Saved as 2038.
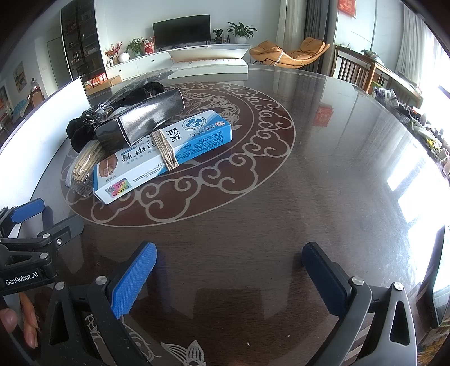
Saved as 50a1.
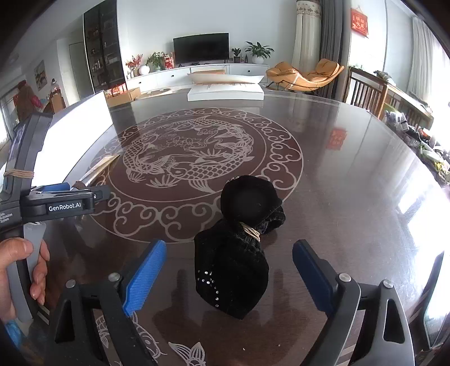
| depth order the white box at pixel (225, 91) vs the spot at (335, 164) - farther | the white box at pixel (225, 91) |
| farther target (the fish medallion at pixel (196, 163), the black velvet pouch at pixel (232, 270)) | the fish medallion |
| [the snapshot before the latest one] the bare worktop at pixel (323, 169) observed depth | 0.165 m |
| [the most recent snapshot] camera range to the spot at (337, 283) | 0.063 m |
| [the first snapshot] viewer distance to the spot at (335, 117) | 0.241 m |
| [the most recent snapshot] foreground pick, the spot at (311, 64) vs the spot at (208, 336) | the spot at (208, 336) |
